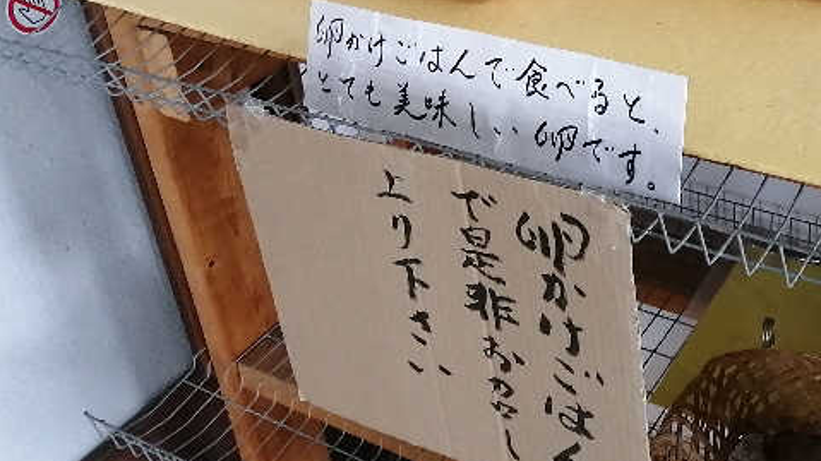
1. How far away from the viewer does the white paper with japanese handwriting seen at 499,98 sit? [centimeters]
104.0cm.
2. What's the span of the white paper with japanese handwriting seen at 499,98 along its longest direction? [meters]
0.259m.
